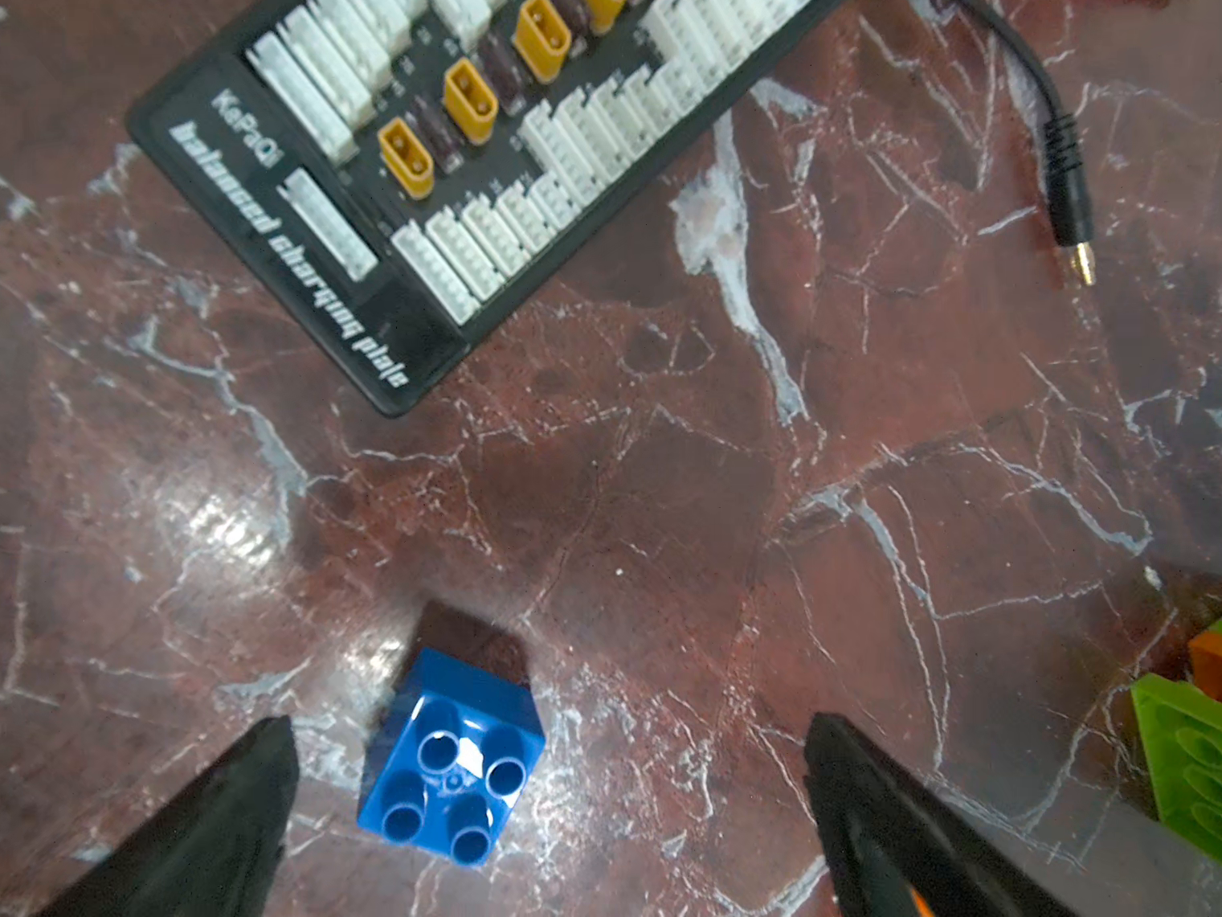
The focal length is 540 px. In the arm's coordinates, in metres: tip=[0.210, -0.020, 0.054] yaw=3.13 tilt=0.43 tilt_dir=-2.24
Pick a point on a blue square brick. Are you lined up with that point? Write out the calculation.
Blue square brick: pixel (456, 747)
Spot straight below the gripper: (501, 622)
Gap right in the image ~ -0.014 m
Gap up in the image ~ -0.014 m
Image right, in the arm's axes = (cos(yaw), sin(yaw)) = (cos(3.13), sin(3.13)) = (-1.000, 0.012)
Image up, in the arm's axes = (-sin(yaw), cos(yaw)) = (-0.012, -1.000)
Move = gap right * image right + gap up * image up = -0.014 * (-1.000, 0.012) + (-0.014) * (-0.012, -1.000) = (0.014, 0.014) m
New position = tip + move = (0.210, -0.020) + (0.014, 0.014) = (0.224, -0.006) m
Length of the move = sqrt(0.014**2 + 0.014**2) = 0.01980 m
Lined up (within 0.02 m)? 0.01980 < 0.02, so yes
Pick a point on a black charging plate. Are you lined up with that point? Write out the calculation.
Black charging plate: pixel (402, 332)
Spot straight below the gripper: (501, 622)
Gap right in the image ~ -0.022 m
Gap up in the image ~ 0.067 m
Image right, in the arm's axes = (cos(yaw), sin(yaw)) = (cos(3.13), sin(3.13)) = (-1.000, 0.012)
Image up, in the arm's axes = (-sin(yaw), cos(yaw)) = (-0.012, -1.000)
Move = gap right * image right + gap up * image up = -0.022 * (-1.000, 0.012) + 0.067 * (-0.012, -1.000) = (0.021, -0.067) m
New position = tip + move = (0.210, -0.020) + (0.021, -0.067) = (0.231, -0.087) m
Length of the move = sqrt(0.021**2 + (-0.067)**2) = 0.070 m
Lined up (within 0.02 m)? 0.070 >= 0.02, so no
